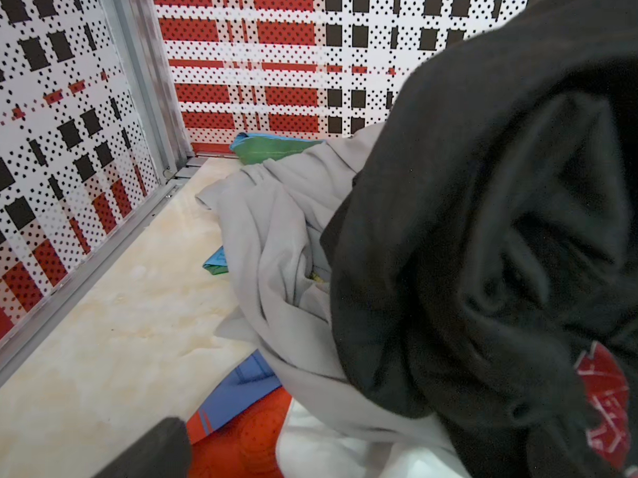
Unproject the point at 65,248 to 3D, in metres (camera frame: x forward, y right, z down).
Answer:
(0.382, -0.249, 0.008)

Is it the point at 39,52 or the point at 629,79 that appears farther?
the point at 39,52

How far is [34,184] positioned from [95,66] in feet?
0.45

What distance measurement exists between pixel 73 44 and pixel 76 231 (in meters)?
0.17

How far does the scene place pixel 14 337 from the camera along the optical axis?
333mm

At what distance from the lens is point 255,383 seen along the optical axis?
0.21 metres

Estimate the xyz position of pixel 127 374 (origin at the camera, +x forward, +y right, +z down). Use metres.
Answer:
(0.245, -0.122, 0.082)

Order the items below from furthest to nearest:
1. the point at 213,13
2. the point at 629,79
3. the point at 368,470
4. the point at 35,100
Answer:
the point at 213,13 → the point at 35,100 → the point at 368,470 → the point at 629,79

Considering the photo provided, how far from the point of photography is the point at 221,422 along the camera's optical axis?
19.5cm

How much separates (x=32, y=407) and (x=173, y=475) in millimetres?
195

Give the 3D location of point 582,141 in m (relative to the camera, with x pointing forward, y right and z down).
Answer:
(0.064, 0.052, -0.018)

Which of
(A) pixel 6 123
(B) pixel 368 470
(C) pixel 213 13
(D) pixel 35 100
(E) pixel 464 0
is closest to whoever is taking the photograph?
(B) pixel 368 470

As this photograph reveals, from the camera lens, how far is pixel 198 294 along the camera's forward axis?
0.30 meters

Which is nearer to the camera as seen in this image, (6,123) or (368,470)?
(368,470)

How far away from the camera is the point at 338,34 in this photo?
414 millimetres

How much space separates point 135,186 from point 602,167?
50.0 centimetres

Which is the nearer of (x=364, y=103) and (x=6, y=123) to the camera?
(x=6, y=123)

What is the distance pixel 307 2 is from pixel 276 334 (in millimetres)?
360

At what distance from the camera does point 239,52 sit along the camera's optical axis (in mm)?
444

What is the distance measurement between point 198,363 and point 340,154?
0.589 ft

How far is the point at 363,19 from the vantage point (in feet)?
1.31

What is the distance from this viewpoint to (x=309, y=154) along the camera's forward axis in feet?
1.01

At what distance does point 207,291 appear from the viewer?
0.30m
